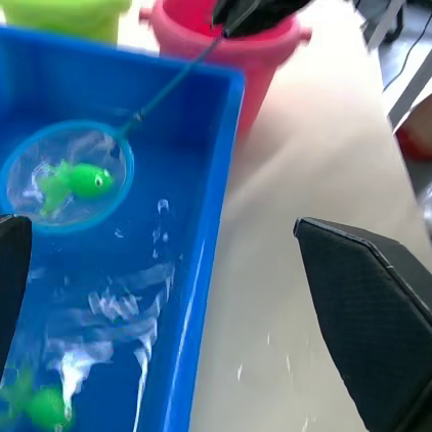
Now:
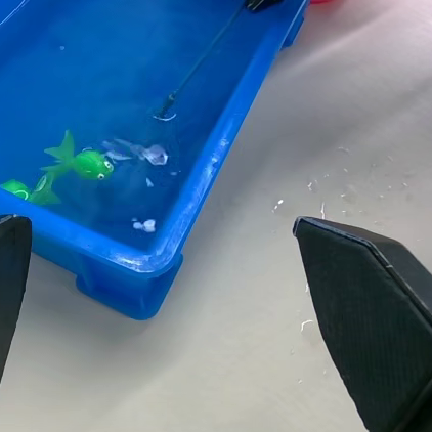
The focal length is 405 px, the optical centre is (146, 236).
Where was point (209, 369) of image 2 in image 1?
out of view
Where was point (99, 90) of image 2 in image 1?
out of view
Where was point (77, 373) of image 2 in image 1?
out of view
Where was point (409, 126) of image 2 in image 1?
[267, 233]
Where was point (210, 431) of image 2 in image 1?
out of view
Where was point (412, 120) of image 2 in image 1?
[267, 228]
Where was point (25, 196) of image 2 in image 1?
out of view
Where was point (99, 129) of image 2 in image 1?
out of view
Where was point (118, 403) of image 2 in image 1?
out of view
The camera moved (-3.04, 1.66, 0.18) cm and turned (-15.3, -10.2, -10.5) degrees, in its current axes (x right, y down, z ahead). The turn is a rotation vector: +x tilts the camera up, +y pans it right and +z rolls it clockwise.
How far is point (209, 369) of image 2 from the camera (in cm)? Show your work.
Same point in image 1: out of view, so can't triangulate
Depth by eye ≈ 19.3 cm
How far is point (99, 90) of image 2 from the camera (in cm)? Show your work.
Same point in image 1: out of view, so can't triangulate
Depth by eye ≈ 25.6 cm
